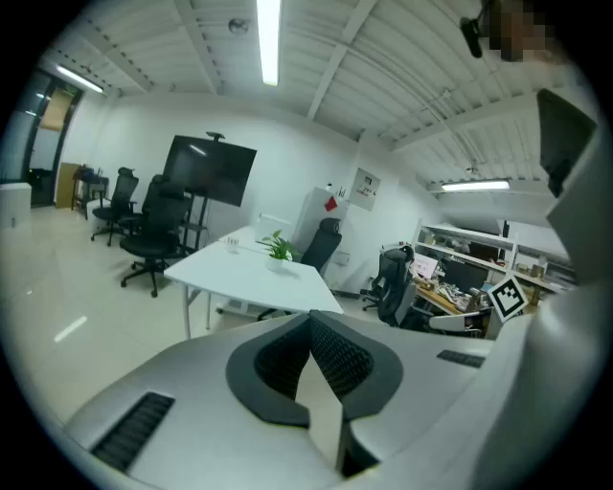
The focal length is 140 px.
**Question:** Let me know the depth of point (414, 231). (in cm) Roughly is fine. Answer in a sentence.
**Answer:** From where the picture was taken, point (414, 231) is about 283 centimetres away.

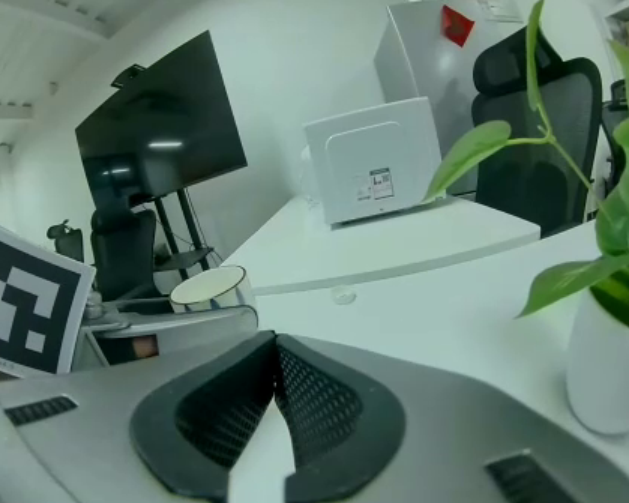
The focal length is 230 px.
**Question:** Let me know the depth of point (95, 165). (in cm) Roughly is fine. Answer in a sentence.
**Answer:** From where the picture was taken, point (95, 165) is about 99 centimetres away.

